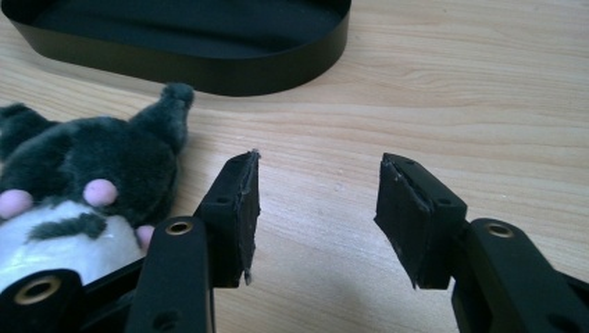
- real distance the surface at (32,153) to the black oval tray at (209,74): 11 centimetres
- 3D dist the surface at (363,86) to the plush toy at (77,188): 17 centimetres
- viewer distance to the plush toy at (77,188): 11 centimetres
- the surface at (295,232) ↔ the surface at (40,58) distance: 26 centimetres
